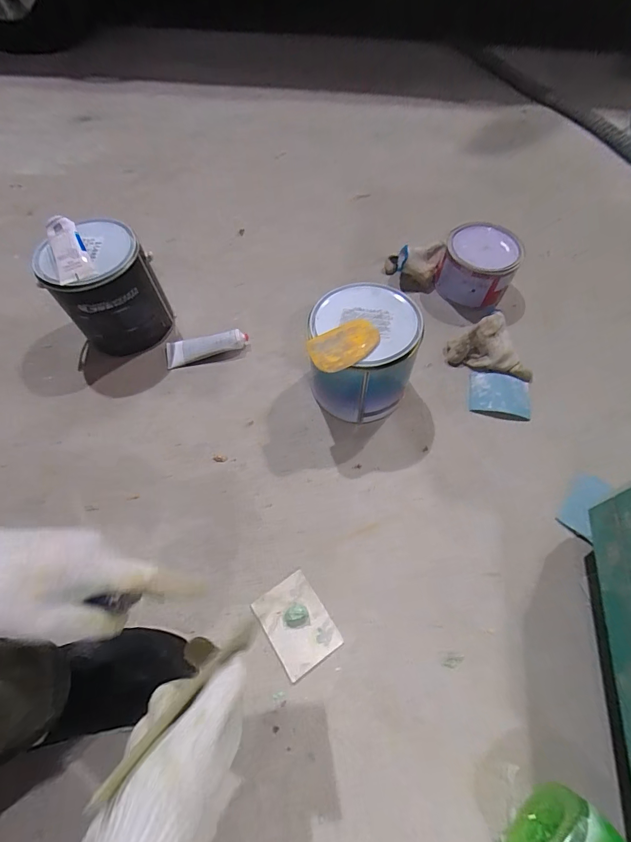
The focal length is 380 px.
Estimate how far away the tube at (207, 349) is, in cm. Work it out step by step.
Edges: (166, 357), (248, 338)
Actual span ≈ 15.1 cm
Apparent span = √((248 - 166)² + (357 - 338)²) = 84 px
Depth = focal length · actual span / apparent span = 380 · 15.1 / 84 = 68.3 cm
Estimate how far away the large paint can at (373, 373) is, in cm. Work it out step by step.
Edges: (364, 282), (364, 423)
Actual span ≈ 21.6 cm
Apparent span = 423 - 282 = 141 px
Depth = focal length · actual span / apparent span = 380 · 21.6 / 141 = 58.2 cm
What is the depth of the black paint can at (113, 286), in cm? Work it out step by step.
Edges: (76, 224), (160, 343)
Actual span ≈ 24.8 cm
Apparent span = √((160 - 76)² + (343 - 224)²) = 146 px
Depth = focal length · actual span / apparent span = 380 · 24.8 / 146 = 64.5 cm
